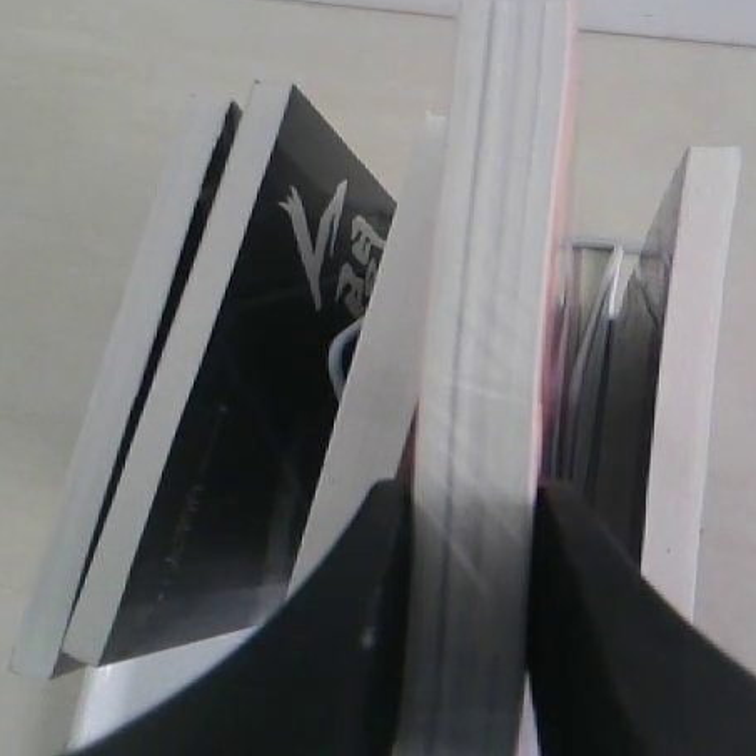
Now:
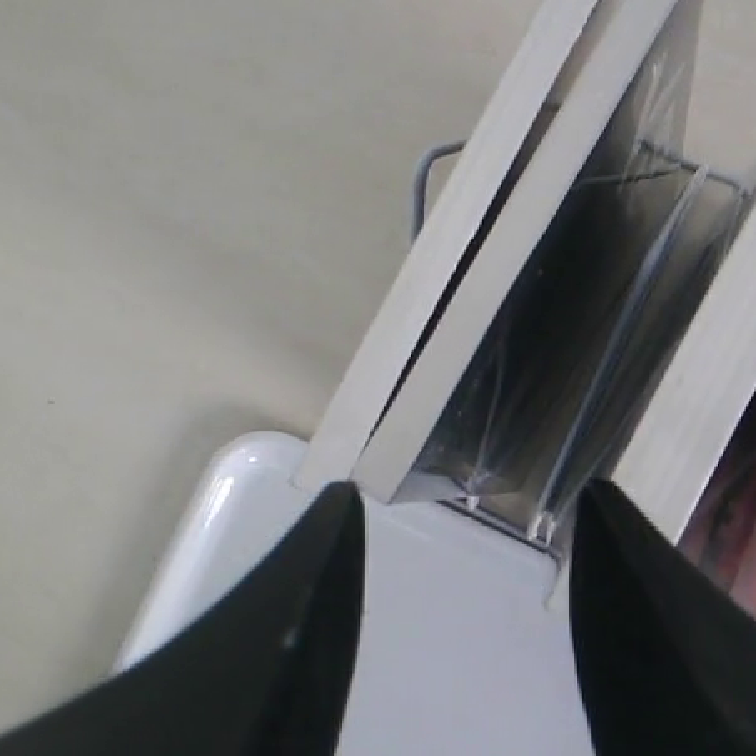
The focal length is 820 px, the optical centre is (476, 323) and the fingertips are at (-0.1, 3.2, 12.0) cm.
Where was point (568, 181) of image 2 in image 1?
[202, 348]
